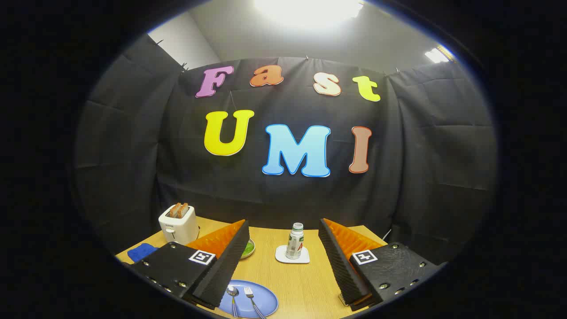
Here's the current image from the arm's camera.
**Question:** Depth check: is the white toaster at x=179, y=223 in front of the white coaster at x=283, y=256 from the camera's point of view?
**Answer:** yep

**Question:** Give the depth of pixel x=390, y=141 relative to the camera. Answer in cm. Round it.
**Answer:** 72 cm

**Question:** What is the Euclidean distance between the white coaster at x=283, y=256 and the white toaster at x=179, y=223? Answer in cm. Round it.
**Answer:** 44 cm

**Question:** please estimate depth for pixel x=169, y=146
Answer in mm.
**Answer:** 768 mm

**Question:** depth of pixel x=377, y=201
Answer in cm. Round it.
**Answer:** 73 cm

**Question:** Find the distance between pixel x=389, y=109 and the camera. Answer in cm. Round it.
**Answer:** 71 cm

